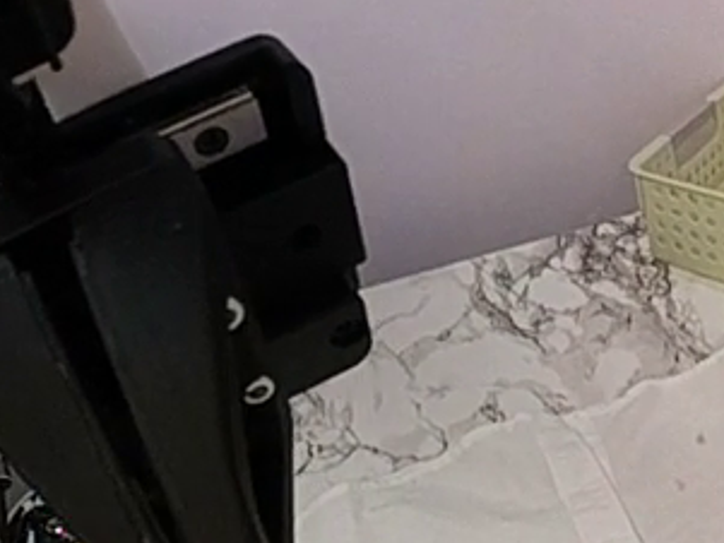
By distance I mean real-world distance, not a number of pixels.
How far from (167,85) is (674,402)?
0.439 metres

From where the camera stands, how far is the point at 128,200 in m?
0.114

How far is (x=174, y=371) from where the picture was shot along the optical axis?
102mm

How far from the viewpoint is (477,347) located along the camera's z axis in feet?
1.929

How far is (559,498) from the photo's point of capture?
44.1 centimetres

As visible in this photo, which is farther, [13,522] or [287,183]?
[13,522]

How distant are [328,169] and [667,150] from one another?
53.6cm

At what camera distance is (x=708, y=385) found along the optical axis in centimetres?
49.2

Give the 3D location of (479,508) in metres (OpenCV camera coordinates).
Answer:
(0.067, 0.133, 0.448)

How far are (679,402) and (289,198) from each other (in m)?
0.419

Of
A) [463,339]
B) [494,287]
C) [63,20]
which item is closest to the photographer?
[63,20]

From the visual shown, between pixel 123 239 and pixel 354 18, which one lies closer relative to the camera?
pixel 123 239

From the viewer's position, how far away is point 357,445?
1.752 feet

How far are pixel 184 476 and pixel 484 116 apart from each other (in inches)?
24.12

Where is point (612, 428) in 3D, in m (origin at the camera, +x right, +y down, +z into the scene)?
(0.155, 0.095, 0.485)

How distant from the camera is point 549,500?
17.32 inches

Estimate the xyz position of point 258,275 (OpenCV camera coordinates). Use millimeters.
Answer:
(-19, 1, 147)

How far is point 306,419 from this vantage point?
0.569m

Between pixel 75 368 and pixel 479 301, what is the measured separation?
54.4 centimetres

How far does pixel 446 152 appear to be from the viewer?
69.0 cm

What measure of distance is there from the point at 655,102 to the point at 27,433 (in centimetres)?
68.5

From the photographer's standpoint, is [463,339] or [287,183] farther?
[463,339]

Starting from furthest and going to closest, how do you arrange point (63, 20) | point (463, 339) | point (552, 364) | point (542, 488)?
point (463, 339), point (552, 364), point (542, 488), point (63, 20)
